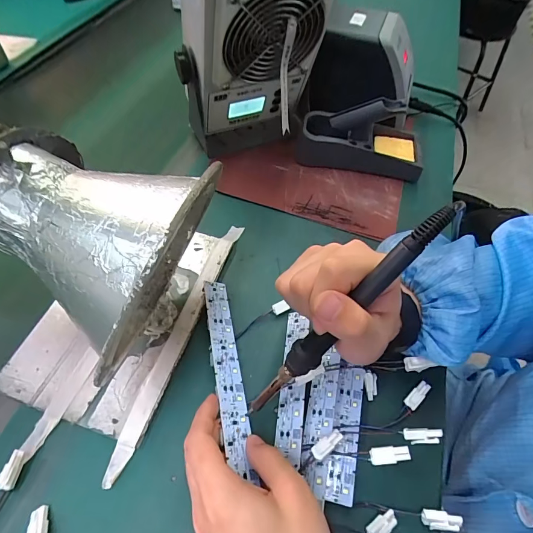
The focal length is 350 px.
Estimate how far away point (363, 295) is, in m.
0.220
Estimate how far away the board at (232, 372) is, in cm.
30.4
